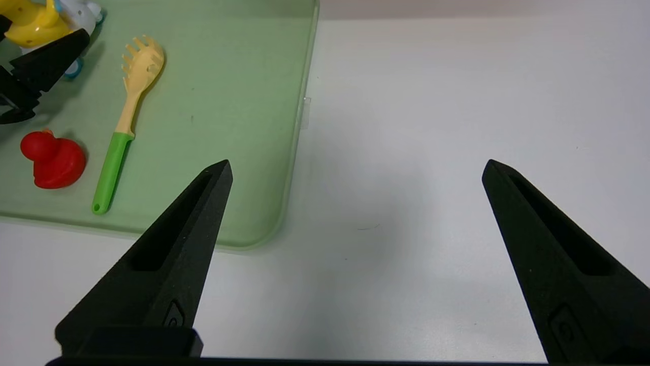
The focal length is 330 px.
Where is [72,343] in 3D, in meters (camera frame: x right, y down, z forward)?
(-0.049, 0.030, 0.063)

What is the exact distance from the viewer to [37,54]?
0.963 ft

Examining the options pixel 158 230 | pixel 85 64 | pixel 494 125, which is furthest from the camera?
pixel 85 64

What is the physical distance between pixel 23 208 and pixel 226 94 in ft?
0.728

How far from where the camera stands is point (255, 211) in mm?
274

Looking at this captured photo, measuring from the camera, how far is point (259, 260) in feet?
0.862

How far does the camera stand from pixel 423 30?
306 millimetres

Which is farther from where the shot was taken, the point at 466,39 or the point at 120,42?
the point at 120,42

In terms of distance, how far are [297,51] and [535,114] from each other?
21.4 cm

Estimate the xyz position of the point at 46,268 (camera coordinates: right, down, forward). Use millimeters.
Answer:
(-250, 72, 291)

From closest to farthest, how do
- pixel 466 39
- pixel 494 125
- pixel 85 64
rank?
pixel 494 125 → pixel 466 39 → pixel 85 64

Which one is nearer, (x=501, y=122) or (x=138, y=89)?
(x=501, y=122)

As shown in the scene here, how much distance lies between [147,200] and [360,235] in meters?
0.191

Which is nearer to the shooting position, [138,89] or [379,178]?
[379,178]

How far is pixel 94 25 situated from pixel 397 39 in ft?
1.038

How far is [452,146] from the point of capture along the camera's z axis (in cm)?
26.7

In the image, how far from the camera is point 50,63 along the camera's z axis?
0.301 m

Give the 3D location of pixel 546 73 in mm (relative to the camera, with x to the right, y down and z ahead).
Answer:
(183, -95, 274)

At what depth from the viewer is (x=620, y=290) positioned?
0.074 metres

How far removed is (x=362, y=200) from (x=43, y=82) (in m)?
0.310

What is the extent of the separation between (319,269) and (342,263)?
1.9cm

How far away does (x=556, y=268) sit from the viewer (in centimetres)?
8.4

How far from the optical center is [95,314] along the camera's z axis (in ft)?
0.221
